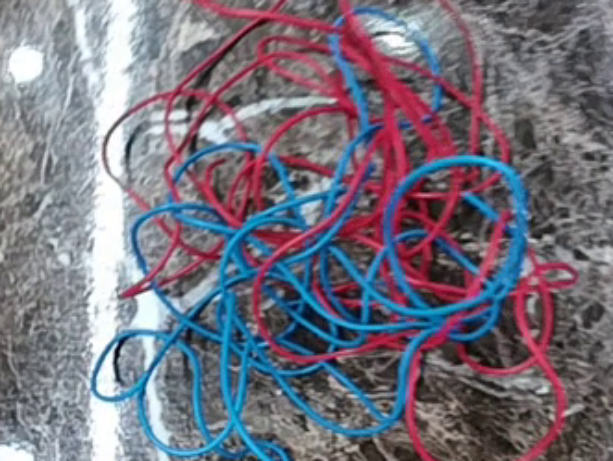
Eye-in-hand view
Is it more than 30 centimetres from the camera to pixel 30,52? Yes or no? no
At what distance from the camera does pixel 206,232 appear? Tell me briefly. The camera is 21.8 centimetres from pixel 206,232.
What's the distance from my viewpoint to pixel 265,369? Tell me briefly. About 20.7 centimetres from the camera.
What is the distance between the camera and pixel 239,106? Tell me briefly. The depth is 22.6 centimetres.
Where along the depth axis is pixel 263,358, counting from the camera? Tell me briefly. Estimated at 20.8 centimetres.
Work out how far pixel 113,197 is from the camera's viewpoint. Tell me briefly. That's 22.2 centimetres.
Depth reading at pixel 104,339? Tell me briefly. Pixel 104,339 sits about 21.4 centimetres away.
